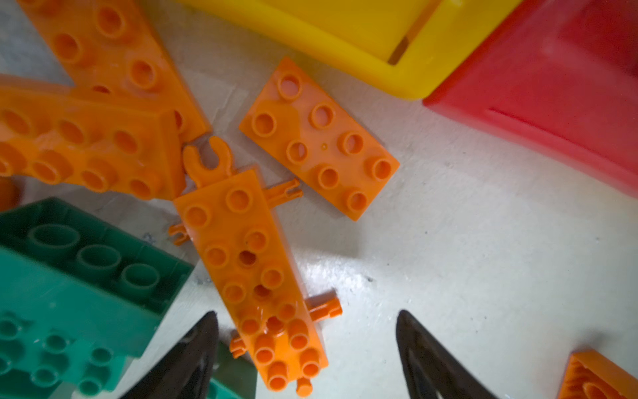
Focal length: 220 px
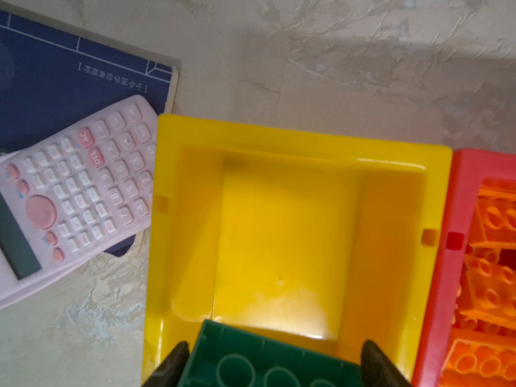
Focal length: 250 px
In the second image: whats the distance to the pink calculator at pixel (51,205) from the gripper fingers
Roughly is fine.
Approximately 0.17 meters
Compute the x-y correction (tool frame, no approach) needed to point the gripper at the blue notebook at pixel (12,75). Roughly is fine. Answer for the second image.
0.18 meters to the left and 0.09 meters up
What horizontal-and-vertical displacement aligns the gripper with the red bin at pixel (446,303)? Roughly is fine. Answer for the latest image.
0.07 meters to the right and 0.01 meters up
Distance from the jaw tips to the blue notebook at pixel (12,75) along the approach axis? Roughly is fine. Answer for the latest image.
Approximately 0.13 meters
